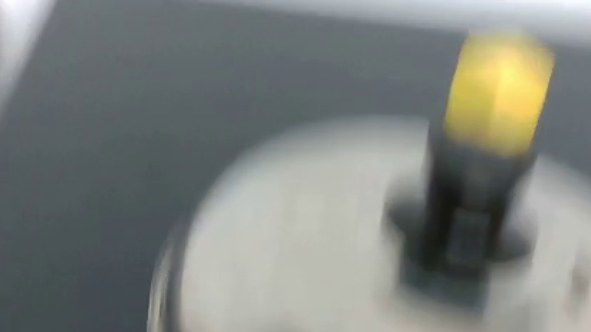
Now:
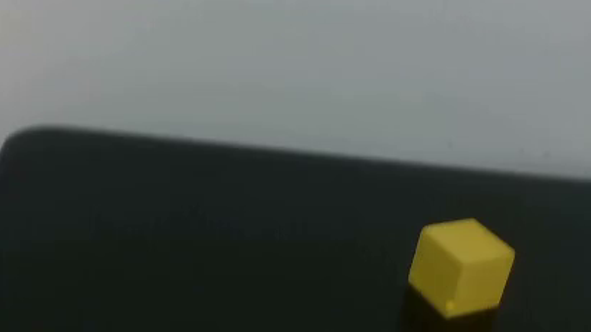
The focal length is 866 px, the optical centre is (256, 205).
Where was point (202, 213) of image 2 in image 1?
[245, 62]
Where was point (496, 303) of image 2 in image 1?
[528, 141]
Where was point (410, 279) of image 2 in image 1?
[446, 120]
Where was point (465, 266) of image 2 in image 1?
[500, 98]
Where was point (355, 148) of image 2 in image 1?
[393, 17]
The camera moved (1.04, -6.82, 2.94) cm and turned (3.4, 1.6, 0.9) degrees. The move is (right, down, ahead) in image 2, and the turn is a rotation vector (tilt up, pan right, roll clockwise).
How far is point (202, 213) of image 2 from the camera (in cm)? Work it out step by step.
In image 1: (245, 62)
Lens distortion: small
Corrected for the turn = (245, 62) rotated by (-3.4, -1.6, -0.9) degrees = (219, 115)
Parallax in y = 115 − 213 = -98 px
Pixels from centre = 115 − 205 = -90 px
Depth = (focal length × move down − pixels from centre × move ahead) / parallax = (866 × (-6.82) − (-90) × 2.94) / (-98) = (-5906.12 − (-264.6)) / (-98) = -5641.52 / (-98) = 57.6 cm
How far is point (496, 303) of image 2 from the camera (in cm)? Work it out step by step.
In image 1: (528, 141)
Lens distortion: small
Corrected for the turn = (528, 141) rotated by (-3.4, -1.6, -0.9) degrees = (500, 189)
Parallax in y = 189 − 303 = -114 px
Pixels from centre = 189 − 205 = -16 px
Depth = (focal length × move down − pixels from centre × move ahead) / parallax = (866 × (-6.82) − (-16) × 2.94) / (-114) = (-5906.12 − (-47.04)) / (-114) = -5859.08 / (-114) = 51.4 cm
